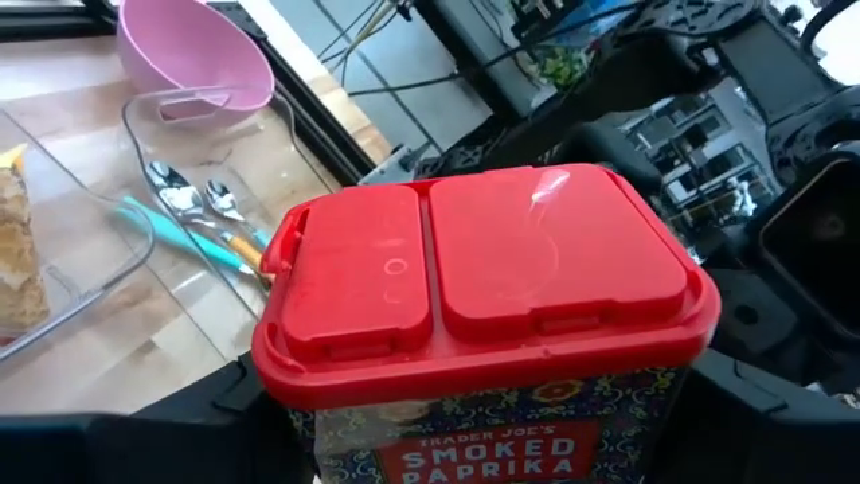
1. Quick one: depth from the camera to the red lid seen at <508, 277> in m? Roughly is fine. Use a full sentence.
The range from the camera to the red lid seen at <508, 277> is 0.06 m.
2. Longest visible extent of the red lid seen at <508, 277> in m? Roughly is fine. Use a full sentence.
The length of the red lid seen at <508, 277> is about 0.06 m.
